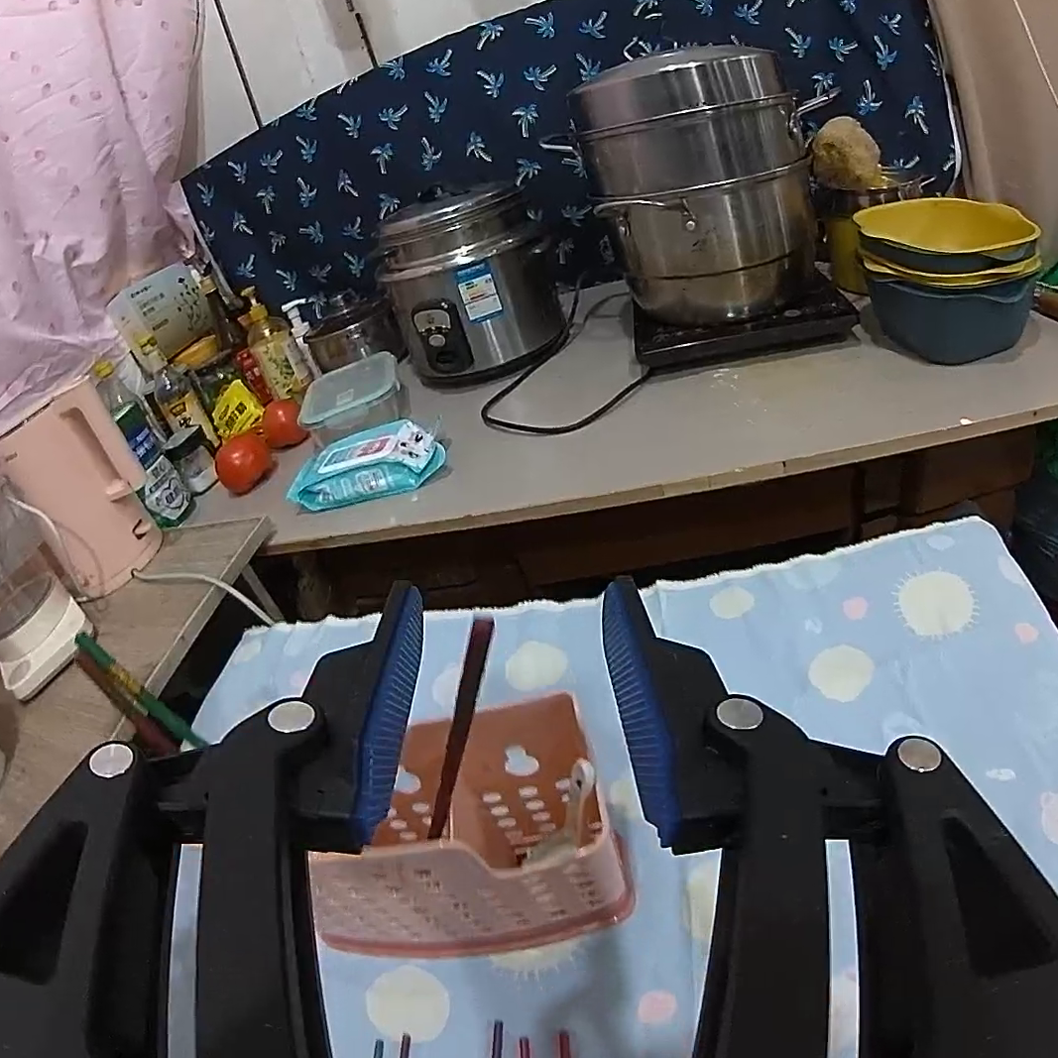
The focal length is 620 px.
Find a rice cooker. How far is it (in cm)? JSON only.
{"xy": [465, 262], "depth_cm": 78.4}
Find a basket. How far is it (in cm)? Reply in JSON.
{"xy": [454, 897], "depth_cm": 21.4}
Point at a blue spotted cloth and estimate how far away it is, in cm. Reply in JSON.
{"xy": [289, 208], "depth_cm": 107.8}
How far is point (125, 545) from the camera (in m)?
0.64
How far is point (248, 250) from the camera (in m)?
1.14
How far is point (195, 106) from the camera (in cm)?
105.4
